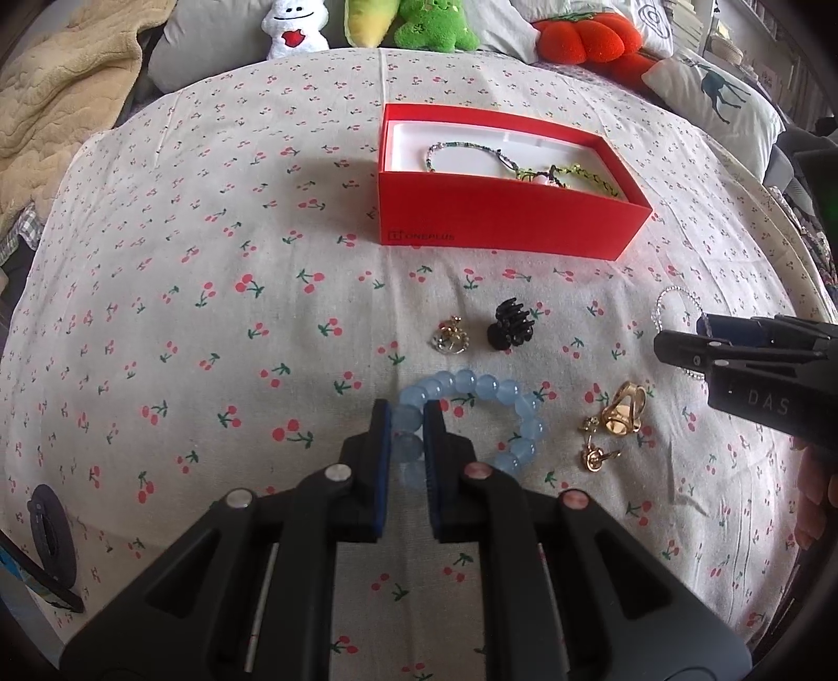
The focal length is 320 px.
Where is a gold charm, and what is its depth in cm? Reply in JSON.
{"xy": [449, 339], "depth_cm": 16.2}
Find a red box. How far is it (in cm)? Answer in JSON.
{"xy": [426, 209], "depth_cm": 17.0}
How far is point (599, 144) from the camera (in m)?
0.20
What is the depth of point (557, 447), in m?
0.13
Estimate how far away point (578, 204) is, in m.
0.16
